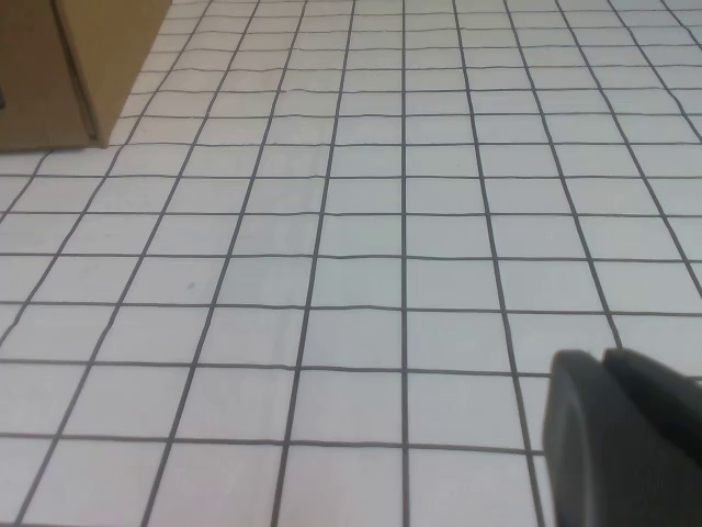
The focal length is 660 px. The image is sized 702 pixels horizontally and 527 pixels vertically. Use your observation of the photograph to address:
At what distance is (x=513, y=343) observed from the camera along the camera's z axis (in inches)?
11.83

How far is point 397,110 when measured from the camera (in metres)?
0.471

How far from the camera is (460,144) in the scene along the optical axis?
1.417 feet

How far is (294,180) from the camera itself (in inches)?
16.15

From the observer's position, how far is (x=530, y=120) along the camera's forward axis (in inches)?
17.76

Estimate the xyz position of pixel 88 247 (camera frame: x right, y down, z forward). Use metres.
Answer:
(-0.141, -0.013, 0.370)

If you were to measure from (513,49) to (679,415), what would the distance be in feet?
1.628

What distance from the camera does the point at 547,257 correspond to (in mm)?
344

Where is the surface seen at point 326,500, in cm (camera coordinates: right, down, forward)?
(-0.6, 8.5, 24.7)

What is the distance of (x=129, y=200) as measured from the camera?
1.322 feet

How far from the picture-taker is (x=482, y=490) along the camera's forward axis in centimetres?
24.7

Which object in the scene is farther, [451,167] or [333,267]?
[451,167]

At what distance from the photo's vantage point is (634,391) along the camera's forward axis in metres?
0.096

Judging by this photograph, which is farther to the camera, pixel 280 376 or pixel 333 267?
pixel 333 267

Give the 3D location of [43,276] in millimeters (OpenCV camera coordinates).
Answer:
(-158, 3, 354)

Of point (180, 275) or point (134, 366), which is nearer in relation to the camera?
point (134, 366)

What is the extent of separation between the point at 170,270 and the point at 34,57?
0.555 feet

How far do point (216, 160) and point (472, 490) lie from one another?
10.75 inches

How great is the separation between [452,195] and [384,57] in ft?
0.649

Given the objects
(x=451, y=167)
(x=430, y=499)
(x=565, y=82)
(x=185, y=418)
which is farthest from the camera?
(x=565, y=82)

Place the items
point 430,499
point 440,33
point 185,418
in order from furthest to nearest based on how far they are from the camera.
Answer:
1. point 440,33
2. point 185,418
3. point 430,499

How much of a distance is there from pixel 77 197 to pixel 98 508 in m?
0.219

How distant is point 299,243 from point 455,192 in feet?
0.326
